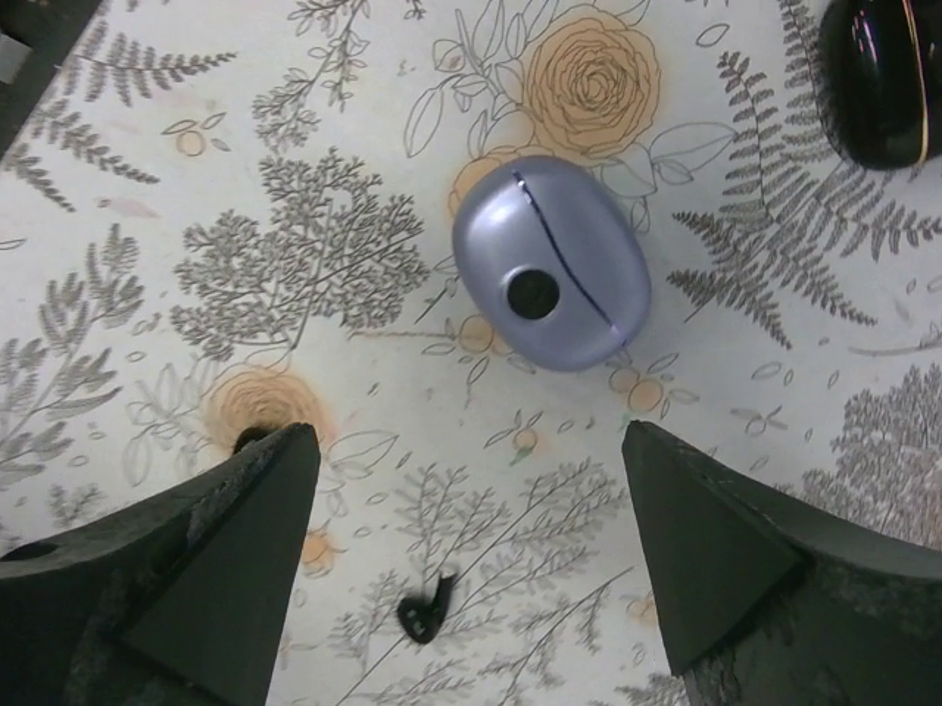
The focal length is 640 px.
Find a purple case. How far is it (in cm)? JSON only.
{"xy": [549, 262], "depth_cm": 17.0}
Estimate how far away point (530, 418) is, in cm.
21.7
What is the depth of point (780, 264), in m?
0.199
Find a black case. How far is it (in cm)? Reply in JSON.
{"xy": [917, 74], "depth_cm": 15.9}
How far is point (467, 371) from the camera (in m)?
0.211
